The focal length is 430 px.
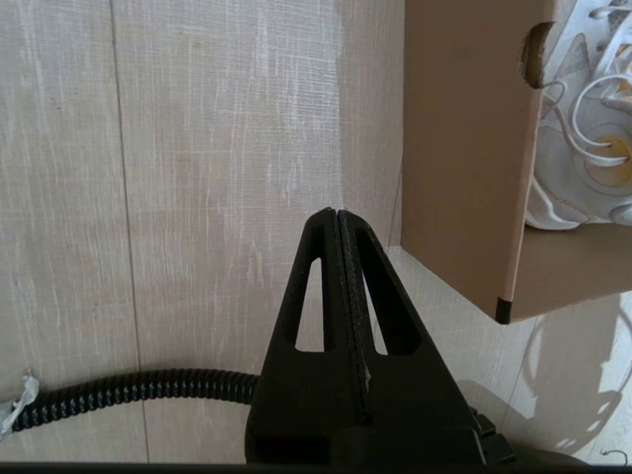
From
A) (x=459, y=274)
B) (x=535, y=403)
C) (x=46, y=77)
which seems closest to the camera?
(x=46, y=77)

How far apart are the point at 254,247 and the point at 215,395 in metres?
0.111

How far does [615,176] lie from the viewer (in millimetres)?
282

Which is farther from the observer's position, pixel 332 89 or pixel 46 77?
pixel 332 89

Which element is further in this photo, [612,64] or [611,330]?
[611,330]

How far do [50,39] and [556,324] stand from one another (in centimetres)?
53.0

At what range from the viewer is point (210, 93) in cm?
27.0

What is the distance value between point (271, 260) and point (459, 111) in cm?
16.6

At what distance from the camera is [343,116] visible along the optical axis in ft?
1.010

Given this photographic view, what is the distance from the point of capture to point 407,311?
9.5 cm

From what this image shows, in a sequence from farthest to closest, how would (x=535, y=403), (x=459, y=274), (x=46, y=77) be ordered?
1. (x=535, y=403)
2. (x=459, y=274)
3. (x=46, y=77)

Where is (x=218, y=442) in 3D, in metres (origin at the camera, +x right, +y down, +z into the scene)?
(-0.088, 0.183, 0.375)

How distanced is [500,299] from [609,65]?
160 mm

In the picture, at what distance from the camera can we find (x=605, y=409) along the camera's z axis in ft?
1.951

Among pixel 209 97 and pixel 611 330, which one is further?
pixel 611 330

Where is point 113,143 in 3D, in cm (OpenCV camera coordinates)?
(-12.7, -5.8, 26.0)

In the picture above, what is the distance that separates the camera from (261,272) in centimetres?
32.8

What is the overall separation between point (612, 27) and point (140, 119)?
0.970ft

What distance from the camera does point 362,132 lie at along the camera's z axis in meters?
0.317

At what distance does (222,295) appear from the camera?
0.325m

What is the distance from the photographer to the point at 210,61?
0.864 ft

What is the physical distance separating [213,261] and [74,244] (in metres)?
0.092

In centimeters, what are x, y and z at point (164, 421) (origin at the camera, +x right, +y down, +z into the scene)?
(-12.7, 15.3, 34.7)
